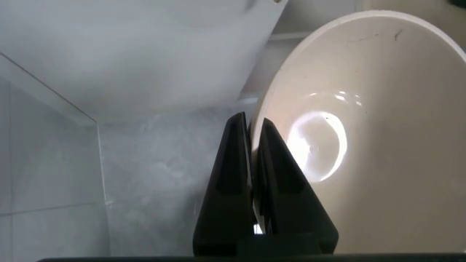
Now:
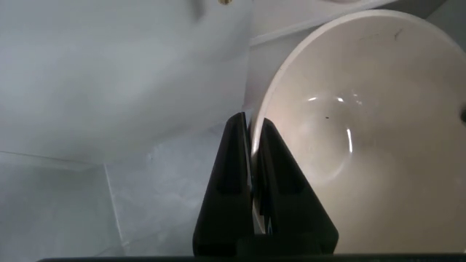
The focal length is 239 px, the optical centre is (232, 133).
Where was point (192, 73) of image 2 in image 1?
[219, 52]
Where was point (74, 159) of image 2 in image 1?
[84, 113]
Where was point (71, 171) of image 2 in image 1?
[76, 124]
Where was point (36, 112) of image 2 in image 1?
[94, 56]
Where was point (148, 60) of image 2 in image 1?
[198, 33]
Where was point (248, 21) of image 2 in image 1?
[274, 21]
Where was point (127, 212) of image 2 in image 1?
[114, 174]
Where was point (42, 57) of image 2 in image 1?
[136, 12]
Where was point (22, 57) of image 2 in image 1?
[124, 9]
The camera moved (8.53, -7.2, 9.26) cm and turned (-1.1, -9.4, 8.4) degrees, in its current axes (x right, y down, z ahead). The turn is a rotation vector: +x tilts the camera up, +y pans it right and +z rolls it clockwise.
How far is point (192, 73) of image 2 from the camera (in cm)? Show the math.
In image 1: (219, 52)
Lens distortion: small
Corrected for the turn = (219, 52) rotated by (1.1, 9.4, -8.4) degrees = (246, 47)
Disparity in x = 246 - 192 = 54 px
Pixels from centre = 246 - 232 = 14 px
Depth = (focal length * move right - pixels from centre * move ahead) / disparity = (239 * 8.53 - 14 * 9.26) / 54 = (2038.67 - 129.64) / 54 = 1909.03 / 54 = 35.4 cm
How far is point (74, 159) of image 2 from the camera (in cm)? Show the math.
In image 1: (84, 113)
Lens distortion: small
Corrected for the turn = (84, 113) rotated by (1.1, 9.4, -8.4) degrees = (132, 128)
Disparity in x = 132 - 74 = 58 px
Pixels from centre = 132 - 232 = -100 px
Depth = (focal length * move right - pixels from centre * move ahead) / disparity = (239 * 8.53 - (-100) * 9.26) / 58 = (2038.67 - (-926)) / 58 = 2964.67 / 58 = 51.1 cm
